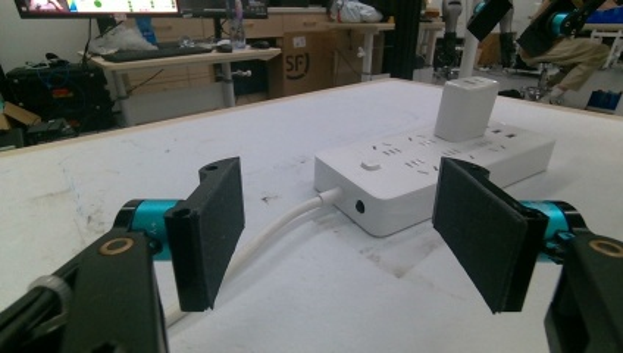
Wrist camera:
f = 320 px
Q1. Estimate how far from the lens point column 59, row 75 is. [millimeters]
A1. 2285 millimeters.

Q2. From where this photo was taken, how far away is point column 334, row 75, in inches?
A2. 118.8 inches.

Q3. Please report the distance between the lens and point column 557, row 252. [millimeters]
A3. 70 millimeters.

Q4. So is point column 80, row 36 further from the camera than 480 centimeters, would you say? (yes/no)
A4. No.

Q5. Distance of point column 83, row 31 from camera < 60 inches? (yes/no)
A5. No.

